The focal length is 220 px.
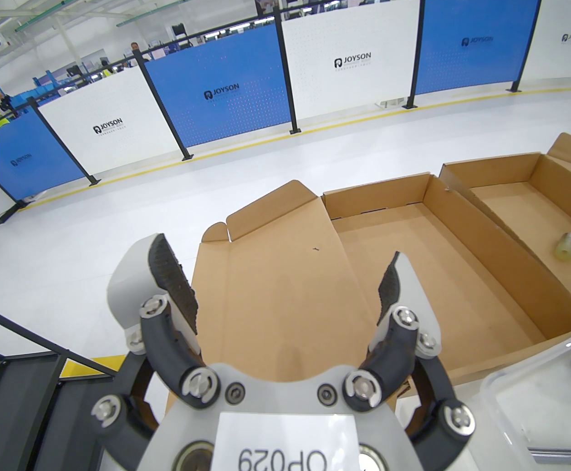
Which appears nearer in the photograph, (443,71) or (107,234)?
(107,234)

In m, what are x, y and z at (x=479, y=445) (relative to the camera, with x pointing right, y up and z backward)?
(0.190, -0.205, -0.185)

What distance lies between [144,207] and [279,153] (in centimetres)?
145.1

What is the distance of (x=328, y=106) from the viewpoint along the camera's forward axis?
2655mm

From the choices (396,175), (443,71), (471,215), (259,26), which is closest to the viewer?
(471,215)

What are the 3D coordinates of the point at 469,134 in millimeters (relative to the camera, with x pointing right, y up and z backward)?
(1719, 943, -2001)

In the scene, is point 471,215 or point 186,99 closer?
point 471,215

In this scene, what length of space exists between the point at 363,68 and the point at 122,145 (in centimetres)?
292.9

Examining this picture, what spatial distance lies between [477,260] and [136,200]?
2.584 meters

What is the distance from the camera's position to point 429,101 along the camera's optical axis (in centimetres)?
269.1

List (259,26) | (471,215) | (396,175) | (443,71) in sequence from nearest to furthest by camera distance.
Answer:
1. (471,215)
2. (396,175)
3. (259,26)
4. (443,71)

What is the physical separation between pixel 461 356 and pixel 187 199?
2.106 m

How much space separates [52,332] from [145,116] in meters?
2.300

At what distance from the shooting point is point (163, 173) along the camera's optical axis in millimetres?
2453

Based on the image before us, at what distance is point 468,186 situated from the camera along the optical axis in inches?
17.67

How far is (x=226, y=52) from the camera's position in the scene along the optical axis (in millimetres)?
2178

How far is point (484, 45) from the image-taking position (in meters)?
2.203

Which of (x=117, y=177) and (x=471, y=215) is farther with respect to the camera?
(x=117, y=177)

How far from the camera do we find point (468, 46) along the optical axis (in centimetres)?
221.2

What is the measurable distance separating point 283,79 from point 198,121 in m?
1.091

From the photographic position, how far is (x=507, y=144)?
5.874 ft

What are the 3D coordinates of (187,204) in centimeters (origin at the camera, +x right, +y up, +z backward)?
(-87.3, 28.1, -192.0)

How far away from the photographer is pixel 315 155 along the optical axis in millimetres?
2173
